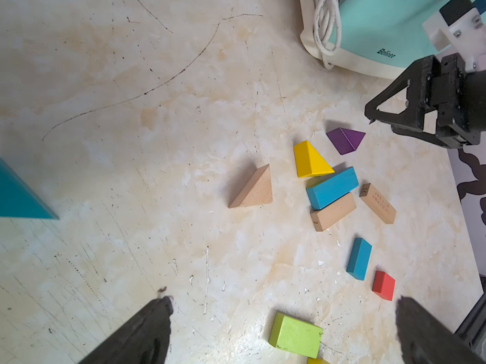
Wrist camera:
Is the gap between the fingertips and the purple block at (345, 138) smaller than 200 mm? no
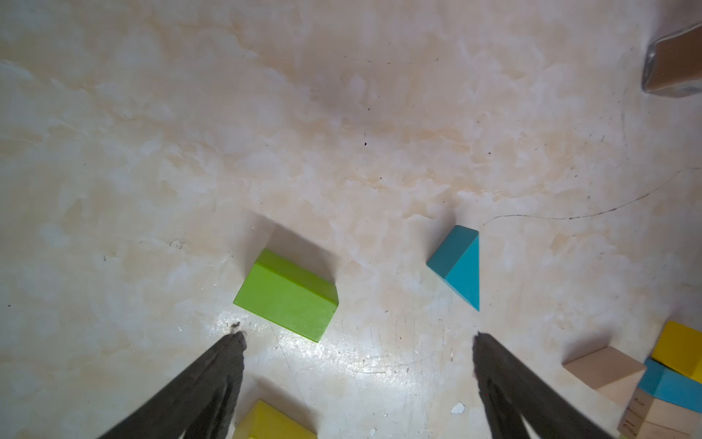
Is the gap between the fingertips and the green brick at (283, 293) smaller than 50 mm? no
